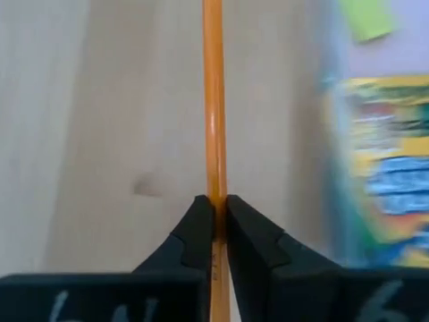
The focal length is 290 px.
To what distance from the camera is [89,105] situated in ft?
0.588

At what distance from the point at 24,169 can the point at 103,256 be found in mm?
74

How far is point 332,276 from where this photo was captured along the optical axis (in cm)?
3.6

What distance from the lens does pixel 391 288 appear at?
3.5cm

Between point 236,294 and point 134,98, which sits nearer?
point 236,294

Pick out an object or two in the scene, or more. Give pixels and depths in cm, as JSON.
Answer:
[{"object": "orange pencil", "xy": [213, 106], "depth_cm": 10.2}]

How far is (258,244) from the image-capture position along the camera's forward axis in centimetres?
6.7

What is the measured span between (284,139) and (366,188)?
5.7cm

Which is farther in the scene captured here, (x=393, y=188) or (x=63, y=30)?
(x=63, y=30)

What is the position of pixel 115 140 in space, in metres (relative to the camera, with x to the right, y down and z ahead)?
(-0.063, -0.013, 0.178)

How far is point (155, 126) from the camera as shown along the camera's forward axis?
18.1 cm

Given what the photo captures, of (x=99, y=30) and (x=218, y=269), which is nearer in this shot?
(x=218, y=269)

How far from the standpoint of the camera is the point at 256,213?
86 mm

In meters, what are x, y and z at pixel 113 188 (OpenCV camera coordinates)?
(-0.063, 0.017, 0.174)

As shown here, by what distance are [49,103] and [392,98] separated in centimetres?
19.9

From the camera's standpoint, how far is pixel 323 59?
197 mm

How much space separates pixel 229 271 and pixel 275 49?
15.1cm

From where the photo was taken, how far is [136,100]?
0.183m
